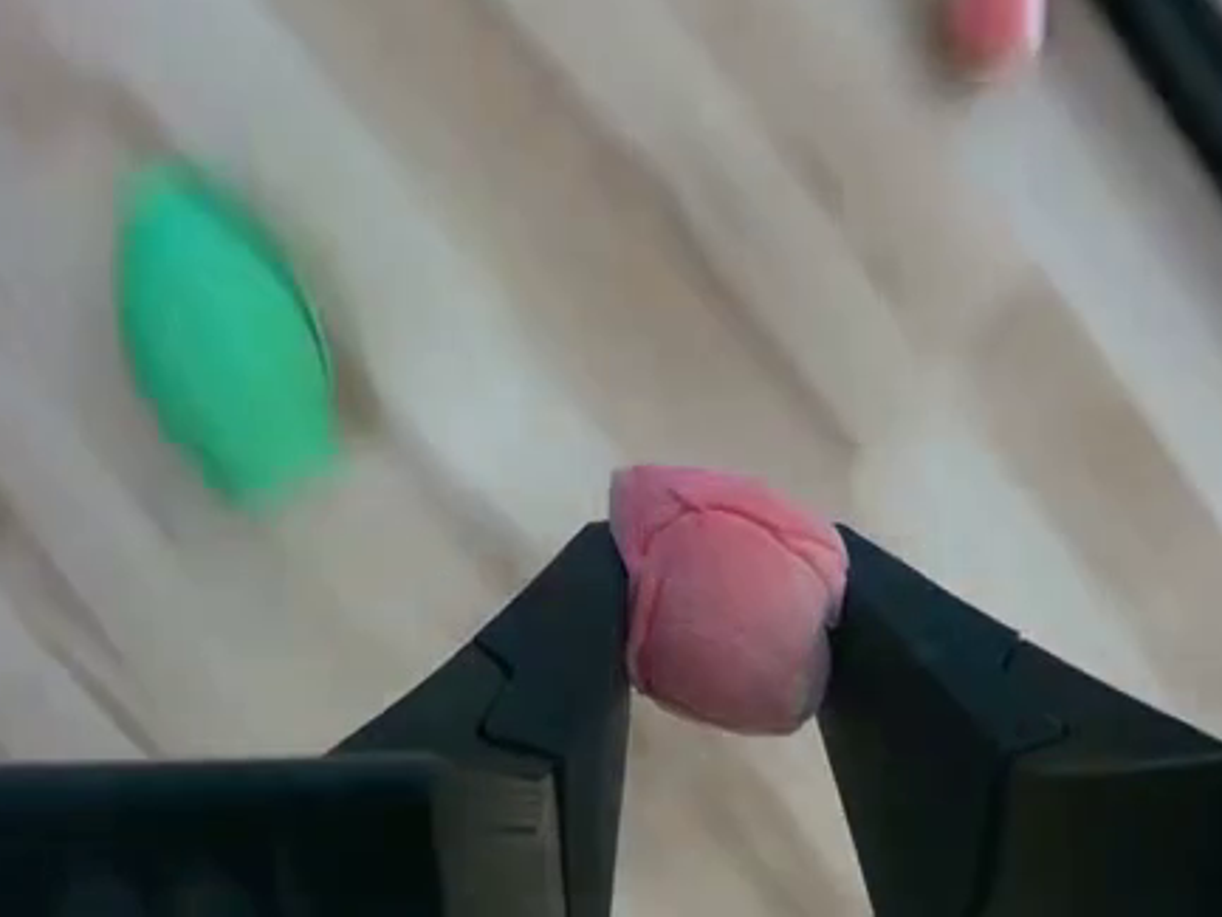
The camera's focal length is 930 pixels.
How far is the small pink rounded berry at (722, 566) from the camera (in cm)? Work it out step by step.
Physical span ~ 2.6 cm
Edge pixels: (691, 717), (741, 477)
Span in pixels = sqrt((741 - 691)**2 + (717 - 477)**2) = 245 px
Distance from the camera = focal length * physical span / span in pixels = 930 * 2.6 / 245 = 9.9 cm
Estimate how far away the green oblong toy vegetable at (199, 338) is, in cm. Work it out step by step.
Physical span ~ 4.8 cm
Edge pixels: (133, 374), (300, 285)
Span in pixels = sqrt((300 - 133)**2 + (374 - 285)**2) = 189 px
Distance from the camera = focal length * physical span / span in pixels = 930 * 4.8 / 189 = 23.6 cm
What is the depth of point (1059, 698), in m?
0.067
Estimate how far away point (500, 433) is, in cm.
27.9
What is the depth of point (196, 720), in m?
0.295
